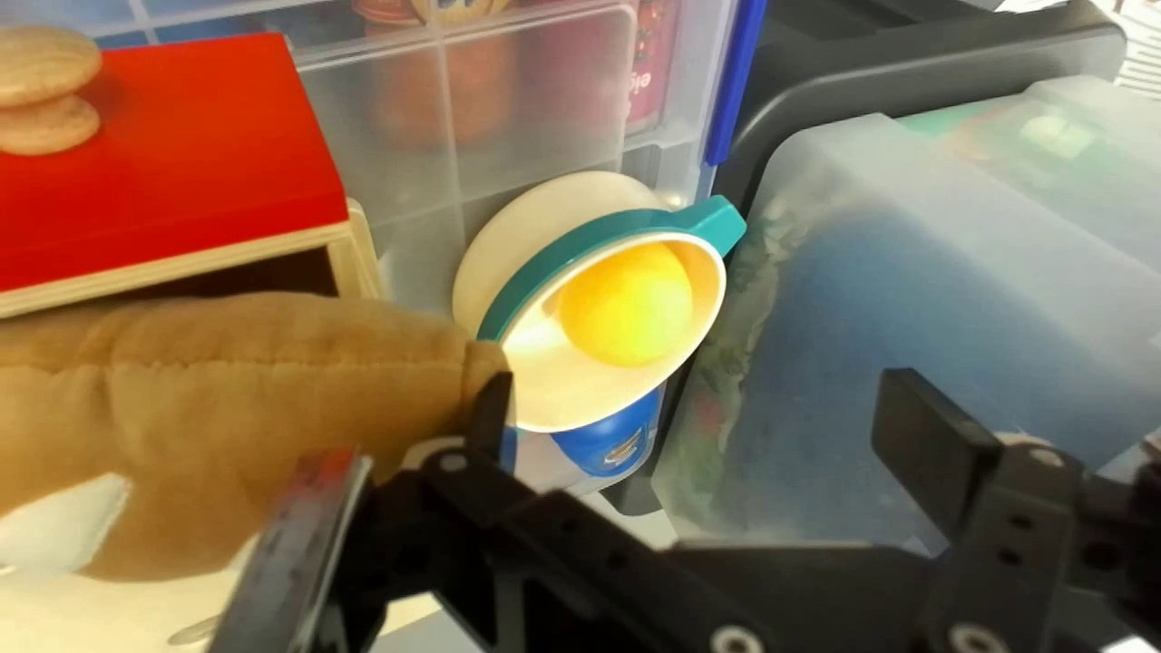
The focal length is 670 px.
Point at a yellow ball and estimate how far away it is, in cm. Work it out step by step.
Position in the image: (625, 304)
Opposite edges: (570, 341), (690, 281)
Size in pixels = sqrt((690 - 570)^2 + (341 - 281)^2) = 134 px
True size ≈ 6.7 cm
Depth = focal length * true size / size in pixels = 670 * 6.7 / 134 = 33.5 cm
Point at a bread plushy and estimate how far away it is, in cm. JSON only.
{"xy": [227, 390], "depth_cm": 13.0}
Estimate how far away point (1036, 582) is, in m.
0.078
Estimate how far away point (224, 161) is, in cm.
15.2
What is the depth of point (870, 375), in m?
0.410
